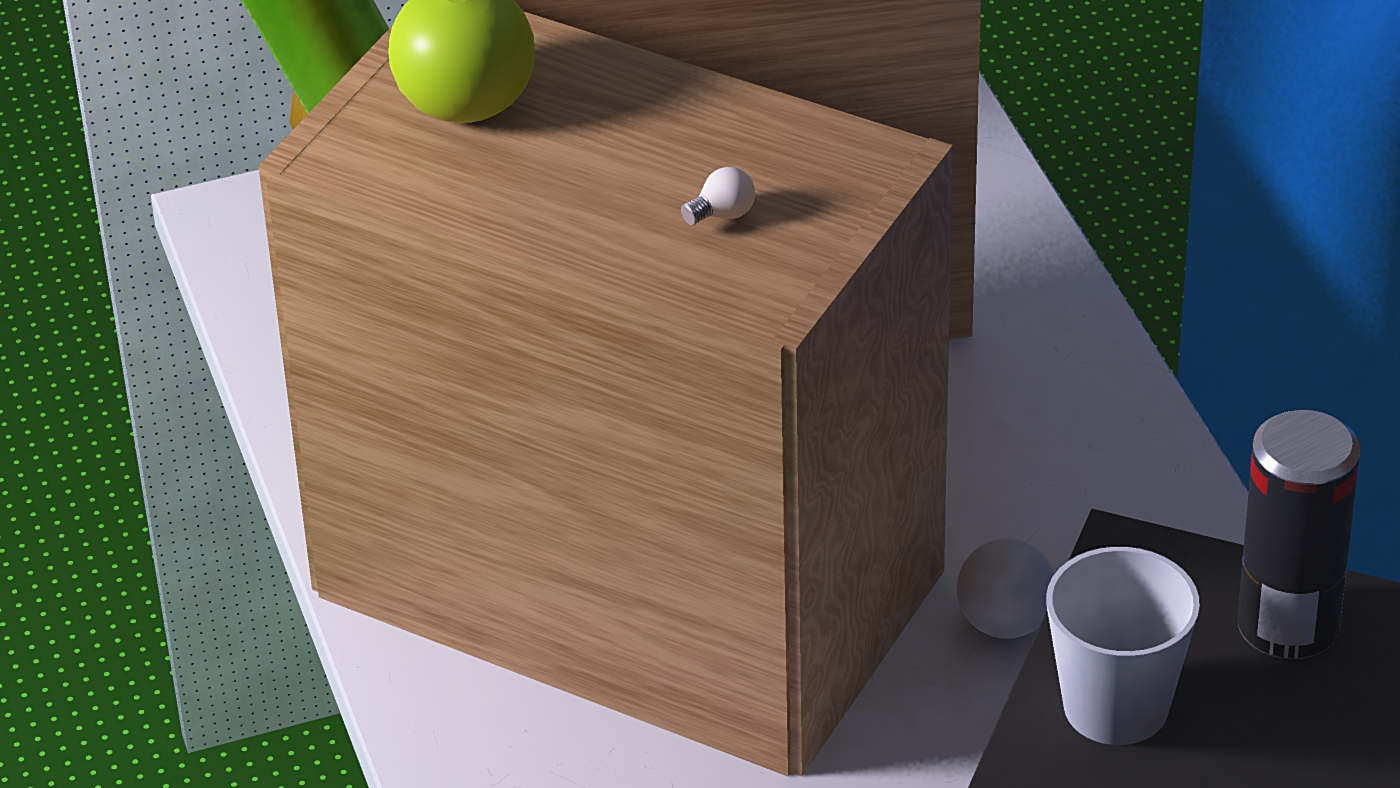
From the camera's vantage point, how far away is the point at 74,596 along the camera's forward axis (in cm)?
343.1

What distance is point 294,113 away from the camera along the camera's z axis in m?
2.564

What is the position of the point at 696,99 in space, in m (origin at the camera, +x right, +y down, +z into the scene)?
(-0.002, -0.158, 2.223)

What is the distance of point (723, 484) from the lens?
2161 millimetres

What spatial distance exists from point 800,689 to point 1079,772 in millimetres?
206

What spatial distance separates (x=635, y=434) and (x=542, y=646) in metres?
0.203

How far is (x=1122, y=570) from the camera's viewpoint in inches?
82.82

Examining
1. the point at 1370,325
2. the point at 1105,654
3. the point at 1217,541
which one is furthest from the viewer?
the point at 1370,325

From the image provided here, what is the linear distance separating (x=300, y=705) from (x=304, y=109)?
869mm

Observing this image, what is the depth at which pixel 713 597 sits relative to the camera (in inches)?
87.52

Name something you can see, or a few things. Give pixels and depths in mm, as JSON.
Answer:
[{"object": "bulb", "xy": [721, 196], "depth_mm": 2131}, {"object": "can", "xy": [1297, 533], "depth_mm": 2078}]

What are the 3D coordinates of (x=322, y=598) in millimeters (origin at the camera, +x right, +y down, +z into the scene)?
(-218, 118, 2399)

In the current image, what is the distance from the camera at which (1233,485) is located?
244.9 centimetres

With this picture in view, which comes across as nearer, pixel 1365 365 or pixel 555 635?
pixel 555 635

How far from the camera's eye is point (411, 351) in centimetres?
221.8

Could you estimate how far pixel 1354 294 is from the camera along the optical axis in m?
2.749

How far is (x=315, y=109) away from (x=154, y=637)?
1.245 meters

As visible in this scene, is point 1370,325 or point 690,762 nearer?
point 690,762
